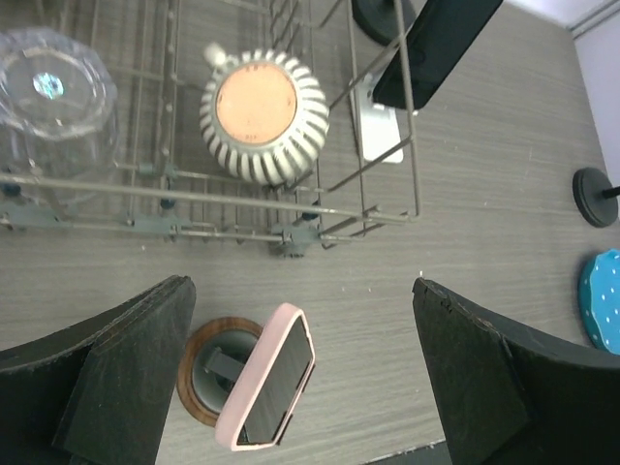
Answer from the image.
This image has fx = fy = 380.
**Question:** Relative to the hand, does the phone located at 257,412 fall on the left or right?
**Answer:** Pretty sure it's left.

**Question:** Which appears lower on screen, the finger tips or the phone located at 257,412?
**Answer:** In the photo, the phone located at 257,412 appears lower than the finger tips.

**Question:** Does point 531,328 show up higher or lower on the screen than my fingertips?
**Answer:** In the image, point 531,328 appears lower than the fingertips.

